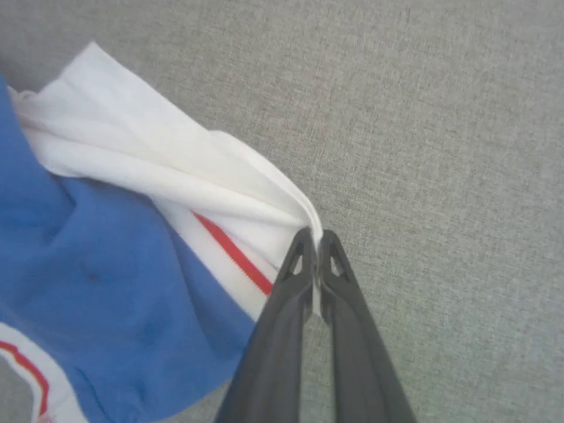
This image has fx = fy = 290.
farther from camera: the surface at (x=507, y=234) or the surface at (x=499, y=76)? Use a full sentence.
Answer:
Between the surface at (x=507, y=234) and the surface at (x=499, y=76), the greater distance from the camera belongs to the surface at (x=499, y=76).
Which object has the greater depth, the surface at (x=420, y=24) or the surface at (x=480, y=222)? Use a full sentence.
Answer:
Between the surface at (x=420, y=24) and the surface at (x=480, y=222), the object deeper in the scene is the surface at (x=420, y=24).
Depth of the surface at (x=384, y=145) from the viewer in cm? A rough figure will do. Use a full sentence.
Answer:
From the lens, the surface at (x=384, y=145) is about 13 cm away.
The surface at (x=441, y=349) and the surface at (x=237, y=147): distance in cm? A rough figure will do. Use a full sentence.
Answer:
The surface at (x=237, y=147) lies at a distance from the surface at (x=441, y=349) of about 13 cm.
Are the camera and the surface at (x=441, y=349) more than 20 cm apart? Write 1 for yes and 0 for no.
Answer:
0
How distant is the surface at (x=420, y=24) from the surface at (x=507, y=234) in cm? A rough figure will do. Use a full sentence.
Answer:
distance from the surface at (x=507, y=234) to the surface at (x=420, y=24) is roughly 12 cm
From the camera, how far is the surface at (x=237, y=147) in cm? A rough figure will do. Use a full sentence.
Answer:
The surface at (x=237, y=147) lies at roughly 14 cm from the camera.
